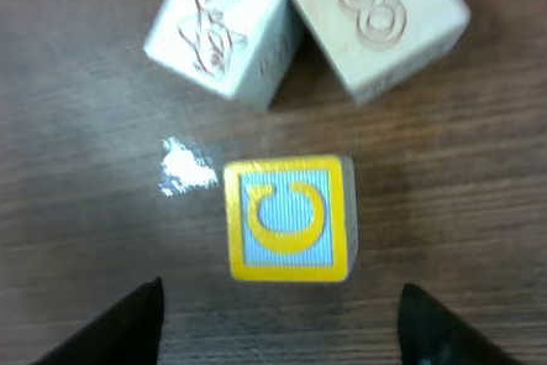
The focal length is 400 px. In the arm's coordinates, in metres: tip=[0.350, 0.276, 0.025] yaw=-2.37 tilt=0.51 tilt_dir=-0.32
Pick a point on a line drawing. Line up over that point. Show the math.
Line drawing: pixel (211, 38)
Spot straight below the gripper: (305, 269)
Error right in the picture ≈ -0.017 m
Error up in the picture ≈ 0.064 m
Picture right, in the arm's axes = (cos(yaw), sin(yaw)) = (cos(-2.37), sin(-2.37)) = (-0.717, -0.697)
Picture up, in the arm's axes = (-sin(yaw), cos(yaw)) = (0.697, -0.717)
Move = error right × picture right + error up × picture up = -0.017 × (-0.717, -0.697) + 0.064 × (0.697, -0.717) = (0.057, -0.034) m
Goal = tip + move = (0.350, 0.276) + (0.057, -0.034) = (0.407, 0.242) m
Length of the move = √(0.057² + (-0.034)²) = 0.066 m
Lined up to begin with (within 0.02 m)? 0.066 ≥ 0.02, so no
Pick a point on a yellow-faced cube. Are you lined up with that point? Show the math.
Yellow-faced cube: pixel (290, 194)
Spot straight below the gripper: (305, 269)
Error right in the picture ≈ 0.002 m
Error up in the picture ≈ 0.025 m
Picture right, in the arm's axes = (cos(yaw), sin(yaw)) = (cos(-2.37), sin(-2.37)) = (-0.717, -0.697)
Picture up, in the arm's axes = (-sin(yaw), cos(yaw)) = (0.697, -0.717)
Move = error right × picture right + error up × picture up = 0.002 × (-0.717, -0.697) + 0.025 × (0.697, -0.717) = (0.016, -0.019) m
Goal = tip + move = (0.350, 0.276) + (0.016, -0.019) = (0.366, 0.257) m
Length of the move = √(0.016² + (-0.019)²) = 0.025 m
Lined up (within 0.02 m)? 0.025 ≥ 0.02, so no
